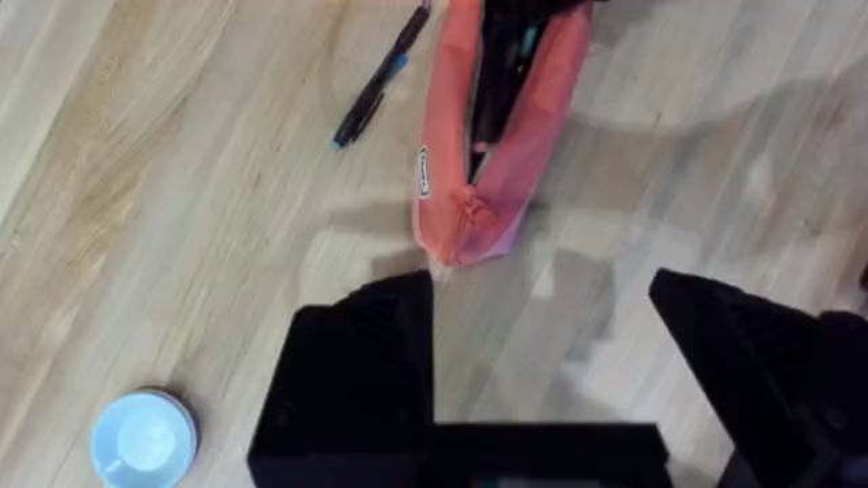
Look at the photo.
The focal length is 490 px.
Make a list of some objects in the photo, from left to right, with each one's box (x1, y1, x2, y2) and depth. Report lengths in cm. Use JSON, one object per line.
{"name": "light blue cup", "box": [91, 389, 198, 488], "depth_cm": 38.7}
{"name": "black pen", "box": [332, 3, 430, 149], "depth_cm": 39.2}
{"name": "pink pencil case", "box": [412, 0, 591, 266], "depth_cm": 31.6}

